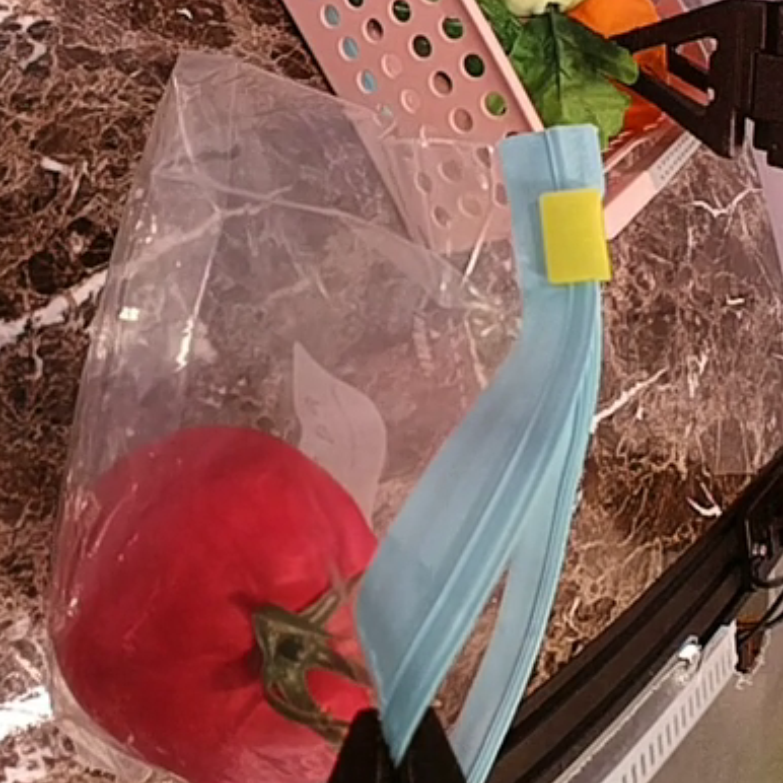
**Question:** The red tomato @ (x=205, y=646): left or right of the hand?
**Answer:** From what I can see, left.

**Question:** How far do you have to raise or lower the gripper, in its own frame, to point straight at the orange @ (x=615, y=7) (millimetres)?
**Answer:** It's 124 mm up.

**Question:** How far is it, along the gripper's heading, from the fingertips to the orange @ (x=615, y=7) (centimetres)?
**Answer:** Still 26.0 cm.

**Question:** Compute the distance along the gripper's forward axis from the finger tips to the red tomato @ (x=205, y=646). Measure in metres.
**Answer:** Something like 0.025 m.

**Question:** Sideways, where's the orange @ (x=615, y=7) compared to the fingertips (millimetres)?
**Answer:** That's 104 mm right.

